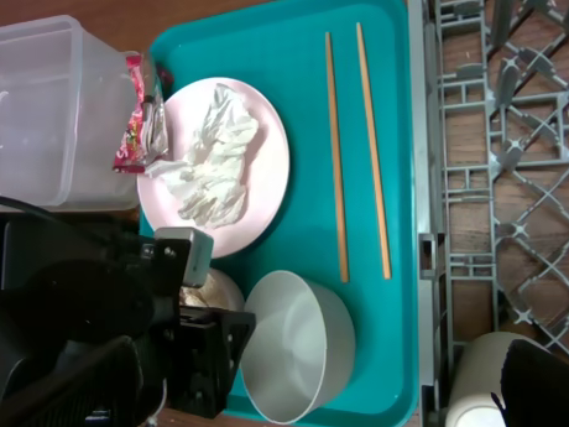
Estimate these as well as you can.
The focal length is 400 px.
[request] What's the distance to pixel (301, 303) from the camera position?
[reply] approximately 373 millimeters
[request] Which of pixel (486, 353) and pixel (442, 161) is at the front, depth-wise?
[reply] pixel (486, 353)
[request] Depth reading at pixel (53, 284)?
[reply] approximately 189 millimeters
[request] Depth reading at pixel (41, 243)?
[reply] approximately 553 millimeters
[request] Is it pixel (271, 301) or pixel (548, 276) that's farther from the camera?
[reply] pixel (271, 301)
